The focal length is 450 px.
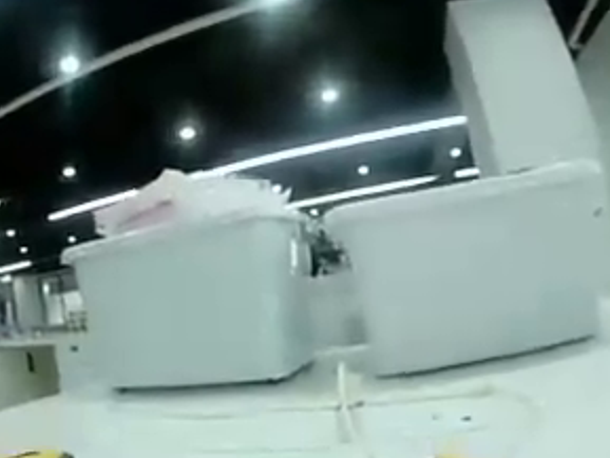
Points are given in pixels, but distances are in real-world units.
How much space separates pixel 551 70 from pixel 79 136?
4475 millimetres

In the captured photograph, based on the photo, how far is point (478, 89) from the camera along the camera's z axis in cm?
272.4

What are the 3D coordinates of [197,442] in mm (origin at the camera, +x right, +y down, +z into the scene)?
(-110, 225, 422)

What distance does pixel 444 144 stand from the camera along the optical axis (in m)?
5.17

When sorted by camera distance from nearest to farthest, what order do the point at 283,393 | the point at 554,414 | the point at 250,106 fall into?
1. the point at 554,414
2. the point at 283,393
3. the point at 250,106

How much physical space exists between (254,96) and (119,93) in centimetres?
133.5

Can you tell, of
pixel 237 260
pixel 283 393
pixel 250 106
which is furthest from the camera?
pixel 250 106

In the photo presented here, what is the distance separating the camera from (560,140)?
254.4 cm

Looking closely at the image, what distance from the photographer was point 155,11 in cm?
280.5

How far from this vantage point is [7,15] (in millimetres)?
2329

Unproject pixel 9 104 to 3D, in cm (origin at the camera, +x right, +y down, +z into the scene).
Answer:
(-255.4, -114.0, 317.5)

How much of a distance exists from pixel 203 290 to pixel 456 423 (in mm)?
454

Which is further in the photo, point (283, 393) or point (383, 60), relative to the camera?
point (383, 60)

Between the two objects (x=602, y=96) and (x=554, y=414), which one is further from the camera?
(x=602, y=96)

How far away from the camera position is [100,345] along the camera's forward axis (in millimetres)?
745

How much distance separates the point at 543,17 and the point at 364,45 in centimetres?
163.6

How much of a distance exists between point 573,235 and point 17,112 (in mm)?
4525

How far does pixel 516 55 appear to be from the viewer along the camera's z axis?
8.774 feet

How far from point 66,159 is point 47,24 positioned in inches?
96.34

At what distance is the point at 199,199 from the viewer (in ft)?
2.33

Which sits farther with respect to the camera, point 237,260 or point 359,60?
point 359,60

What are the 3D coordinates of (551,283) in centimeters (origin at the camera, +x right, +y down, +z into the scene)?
(34.6, 7.2, 55.0)

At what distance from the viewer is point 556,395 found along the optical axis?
0.37 meters
